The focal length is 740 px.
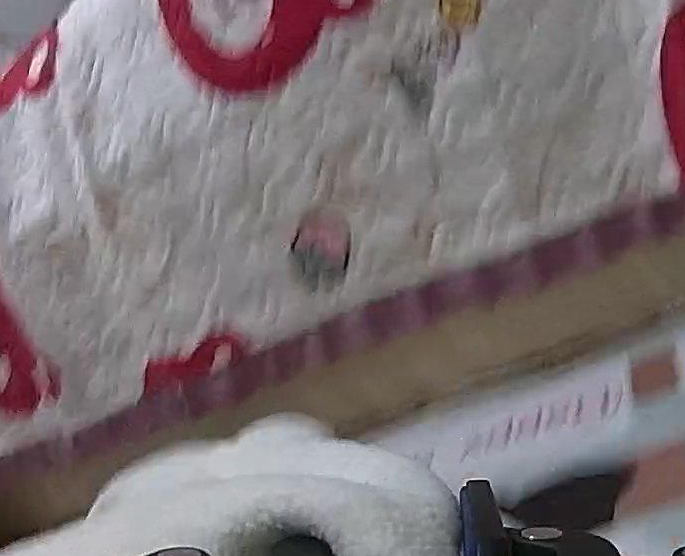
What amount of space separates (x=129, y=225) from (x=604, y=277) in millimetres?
482

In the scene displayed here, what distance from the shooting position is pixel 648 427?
0.511 meters

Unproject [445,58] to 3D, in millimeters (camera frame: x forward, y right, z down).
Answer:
(612, 84, -187)

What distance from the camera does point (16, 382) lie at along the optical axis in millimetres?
918

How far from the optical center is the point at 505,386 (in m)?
0.689

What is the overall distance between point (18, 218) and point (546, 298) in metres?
0.600

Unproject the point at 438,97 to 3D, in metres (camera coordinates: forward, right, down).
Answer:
(0.626, 0.080, -0.156)

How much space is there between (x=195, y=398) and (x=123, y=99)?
0.335 metres

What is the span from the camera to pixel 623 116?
58.1 centimetres

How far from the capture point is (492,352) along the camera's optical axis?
2.327ft

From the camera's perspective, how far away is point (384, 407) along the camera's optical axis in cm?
76.9

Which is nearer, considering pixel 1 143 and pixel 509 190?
pixel 509 190

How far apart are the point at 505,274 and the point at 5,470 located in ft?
2.549

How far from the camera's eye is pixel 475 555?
0.097m

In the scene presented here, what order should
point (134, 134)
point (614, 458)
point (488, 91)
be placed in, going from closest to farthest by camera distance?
point (614, 458) < point (488, 91) < point (134, 134)

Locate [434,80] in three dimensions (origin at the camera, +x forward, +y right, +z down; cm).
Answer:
(62.2, 7.6, -17.0)

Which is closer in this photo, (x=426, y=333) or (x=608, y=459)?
(x=608, y=459)

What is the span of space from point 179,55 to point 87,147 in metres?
0.154

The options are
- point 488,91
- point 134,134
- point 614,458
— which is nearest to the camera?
point 614,458

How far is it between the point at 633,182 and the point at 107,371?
2.027 feet

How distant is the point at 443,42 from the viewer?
0.609 meters

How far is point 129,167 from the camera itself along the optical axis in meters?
0.750

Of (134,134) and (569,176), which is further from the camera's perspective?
(134,134)
